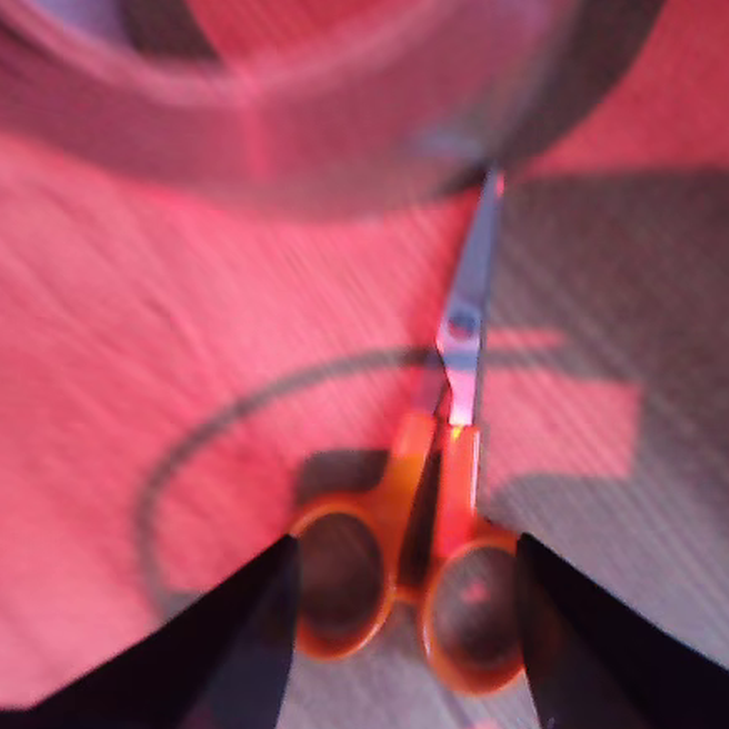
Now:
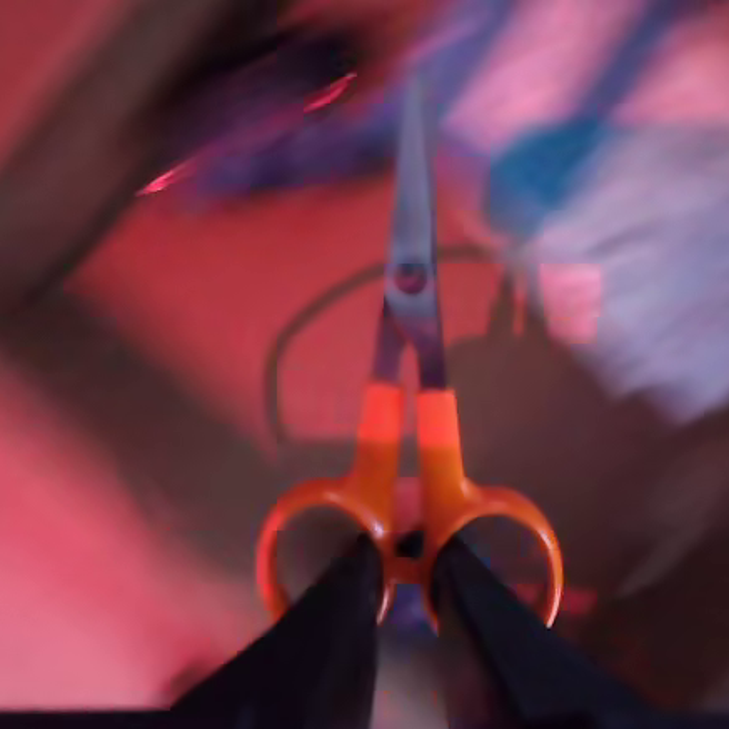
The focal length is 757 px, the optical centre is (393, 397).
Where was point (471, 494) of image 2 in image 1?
moved
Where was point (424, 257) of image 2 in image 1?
moved
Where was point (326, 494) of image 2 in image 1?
moved
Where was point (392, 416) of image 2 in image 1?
moved
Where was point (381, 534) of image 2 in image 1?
moved
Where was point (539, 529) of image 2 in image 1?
moved
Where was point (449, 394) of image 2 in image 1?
moved
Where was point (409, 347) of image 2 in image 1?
moved
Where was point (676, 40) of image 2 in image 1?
out of view
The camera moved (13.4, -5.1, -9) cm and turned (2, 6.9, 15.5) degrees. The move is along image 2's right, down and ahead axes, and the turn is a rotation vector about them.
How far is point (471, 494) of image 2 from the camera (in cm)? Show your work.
In image 1: it moved, so can't triangulate
Depth ≈ 12.4 cm
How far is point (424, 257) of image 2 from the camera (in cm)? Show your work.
In image 1: it moved, so can't triangulate
Depth ≈ 12.1 cm
